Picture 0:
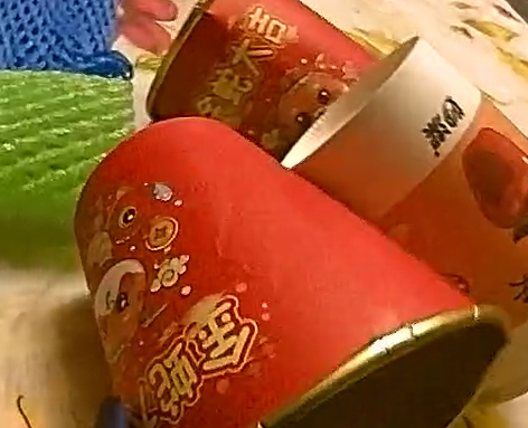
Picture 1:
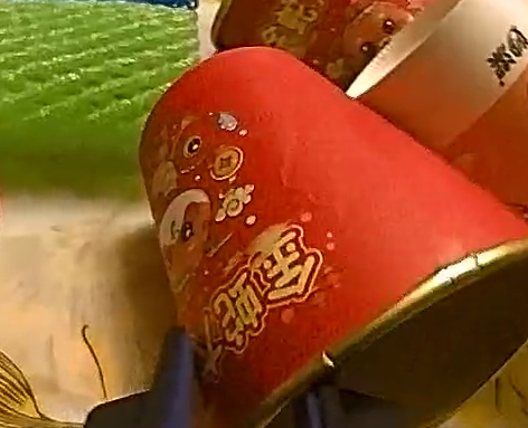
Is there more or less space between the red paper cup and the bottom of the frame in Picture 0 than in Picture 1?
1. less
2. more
1
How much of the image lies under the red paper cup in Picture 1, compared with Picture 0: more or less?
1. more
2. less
1
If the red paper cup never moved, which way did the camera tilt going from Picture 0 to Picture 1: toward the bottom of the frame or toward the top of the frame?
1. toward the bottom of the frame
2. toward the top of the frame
1
